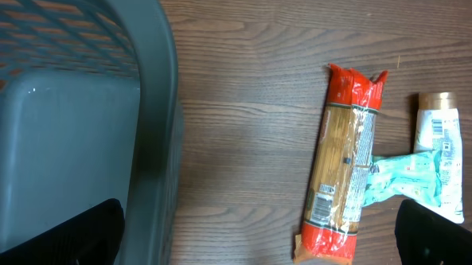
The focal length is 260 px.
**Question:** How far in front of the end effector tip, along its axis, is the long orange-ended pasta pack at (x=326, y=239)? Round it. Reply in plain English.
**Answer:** 0.19 m in the pointing direction.

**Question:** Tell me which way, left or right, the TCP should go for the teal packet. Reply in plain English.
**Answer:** I'd say right.

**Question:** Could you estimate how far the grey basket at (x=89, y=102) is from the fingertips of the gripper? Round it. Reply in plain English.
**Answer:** 0.36 m from the fingertips.

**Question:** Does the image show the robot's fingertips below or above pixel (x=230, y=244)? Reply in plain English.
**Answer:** The robot's fingertips appear above pixel (x=230, y=244) in the image.

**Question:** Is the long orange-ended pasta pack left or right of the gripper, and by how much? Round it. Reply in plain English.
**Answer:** That's 0.10 m to the right.

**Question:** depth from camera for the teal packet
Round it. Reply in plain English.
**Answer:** Maybe 0.39 m.

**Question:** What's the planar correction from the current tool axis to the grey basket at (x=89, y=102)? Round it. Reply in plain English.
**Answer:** Shift 0.23 m to the left and 0.06 m down.

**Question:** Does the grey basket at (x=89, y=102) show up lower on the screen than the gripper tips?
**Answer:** No.

